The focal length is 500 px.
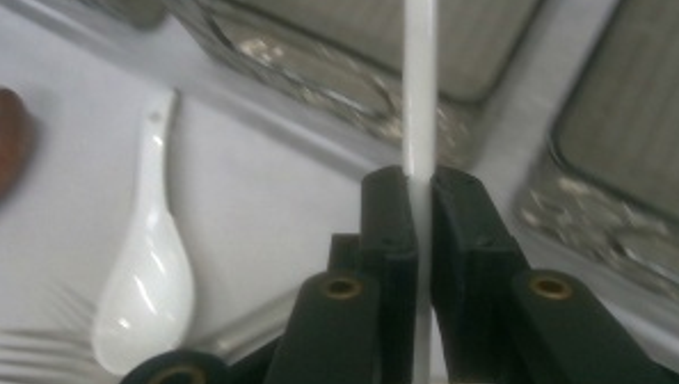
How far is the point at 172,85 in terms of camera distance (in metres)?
0.259

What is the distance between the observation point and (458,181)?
9.7cm

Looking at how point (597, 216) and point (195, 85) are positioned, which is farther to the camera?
point (195, 85)

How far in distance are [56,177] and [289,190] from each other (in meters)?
0.121

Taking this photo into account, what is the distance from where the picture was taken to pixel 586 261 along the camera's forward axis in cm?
19.9

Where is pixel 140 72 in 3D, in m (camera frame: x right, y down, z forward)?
(-0.104, -0.063, 0.265)

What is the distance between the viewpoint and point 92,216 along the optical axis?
247mm

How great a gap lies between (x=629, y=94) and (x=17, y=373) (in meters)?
0.301

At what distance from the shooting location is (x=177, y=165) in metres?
0.246

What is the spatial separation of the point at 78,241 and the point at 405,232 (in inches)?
8.33

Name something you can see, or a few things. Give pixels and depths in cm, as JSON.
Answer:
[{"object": "white chopstick", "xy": [419, 46], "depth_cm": 9.8}]

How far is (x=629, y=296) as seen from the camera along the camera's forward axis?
0.635 feet

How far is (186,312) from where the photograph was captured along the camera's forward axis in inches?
8.35

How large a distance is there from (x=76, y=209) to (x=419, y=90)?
0.210m

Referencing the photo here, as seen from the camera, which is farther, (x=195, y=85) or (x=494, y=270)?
(x=195, y=85)

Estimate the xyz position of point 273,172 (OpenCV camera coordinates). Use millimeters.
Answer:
(-31, -9, 236)

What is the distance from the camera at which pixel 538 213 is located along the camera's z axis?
7.33 inches

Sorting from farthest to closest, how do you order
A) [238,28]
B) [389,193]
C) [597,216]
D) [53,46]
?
[53,46]
[238,28]
[597,216]
[389,193]
